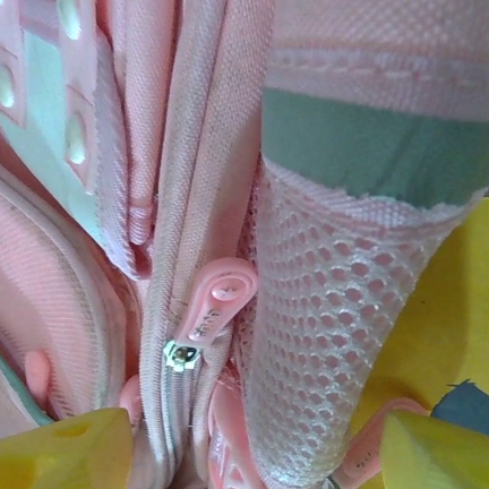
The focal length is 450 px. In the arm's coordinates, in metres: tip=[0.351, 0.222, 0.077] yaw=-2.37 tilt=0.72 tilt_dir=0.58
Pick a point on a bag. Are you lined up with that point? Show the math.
Bag: pixel (198, 138)
Spot straight below the gripper: (271, 419)
Offset right in the image: about -0.026 m
Offset up in the image: about 0.058 m
Image right, in the arm's axes = (cos(yaw), sin(yaw)) = (cos(-2.37), sin(-2.37)) = (-0.717, -0.697)
Image up, in the arm's axes = (-sin(yaw), cos(yaw)) = (0.697, -0.717)
Move = offset right * image right + offset up * image up = -0.026 * (-0.717, -0.697) + 0.058 * (0.697, -0.717) = (0.059, -0.023) m
New position = tip + move = (0.351, 0.222) + (0.059, -0.023) = (0.410, 0.199) m
Length of the move = sqrt(0.059^2 + (-0.023)^2) = 0.063 m
Lined up (within 0.02 m)? 0.063 >= 0.02, so no
